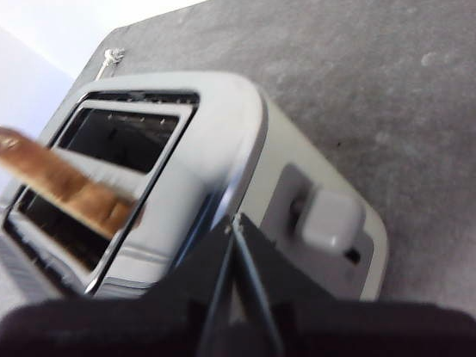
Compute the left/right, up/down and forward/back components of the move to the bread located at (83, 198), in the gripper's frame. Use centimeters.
left: 7.9 cm / down: 2.5 cm / forward: 7.6 cm
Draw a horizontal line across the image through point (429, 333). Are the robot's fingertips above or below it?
above
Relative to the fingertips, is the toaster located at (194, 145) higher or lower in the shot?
higher
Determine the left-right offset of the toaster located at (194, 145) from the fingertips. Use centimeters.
left: 2.0 cm
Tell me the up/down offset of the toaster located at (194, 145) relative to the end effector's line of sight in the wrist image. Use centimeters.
up: 0.7 cm
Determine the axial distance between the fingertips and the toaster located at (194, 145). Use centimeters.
6.9 cm
